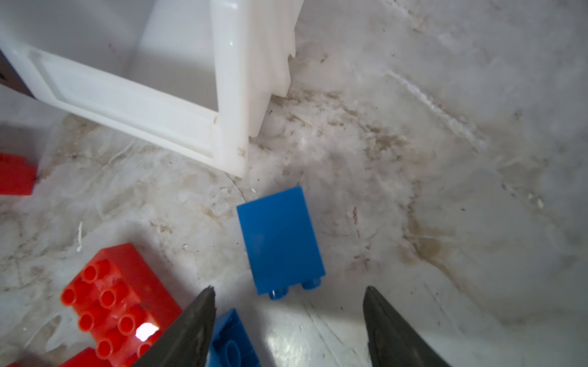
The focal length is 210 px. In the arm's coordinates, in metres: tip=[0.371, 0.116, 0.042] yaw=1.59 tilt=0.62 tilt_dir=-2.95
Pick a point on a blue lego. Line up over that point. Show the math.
Blue lego: at (274, 218)
Where the gripper would land: (292, 280)
Error right in the picture ≈ -0.006 m
Error up in the picture ≈ 0.034 m
Picture right, in the arm's axes = (cos(yaw), sin(yaw)) = (cos(1.59), sin(1.59)) = (-0.019, 1.000)
Picture up, in the arm's axes = (-sin(yaw), cos(yaw)) = (-1.000, -0.019)
Move = error right × picture right + error up × picture up = -0.006 × (-0.019, 1.000) + 0.034 × (-1.000, -0.019) = (-0.034, -0.007) m
New position = tip + move = (0.371, 0.116) + (-0.034, -0.007) = (0.337, 0.109) m
Distance to move = √((-0.034)² + (-0.007)²) = 0.035 m
Lined up to begin with (within 0.02 m)? 0.035 ≥ 0.02, so no
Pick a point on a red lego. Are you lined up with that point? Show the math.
Red lego: at (117, 296)
Where the gripper would land: (292, 280)
Error right in the picture ≈ -0.091 m
Error up in the picture ≈ -0.004 m
Picture right, in the arm's axes = (cos(yaw), sin(yaw)) = (cos(1.59), sin(1.59)) = (-0.019, 1.000)
Picture up, in the arm's axes = (-sin(yaw), cos(yaw)) = (-1.000, -0.019)
Move = error right × picture right + error up × picture up = -0.091 × (-0.019, 1.000) + (-0.004) × (-1.000, -0.019) = (0.006, -0.091) m
New position = tip + move = (0.371, 0.116) + (0.006, -0.091) = (0.377, 0.025) m
Distance to move = √(0.006² + (-0.091)²) = 0.091 m
Lined up (within 0.02 m)? 0.091 ≥ 0.02, so no
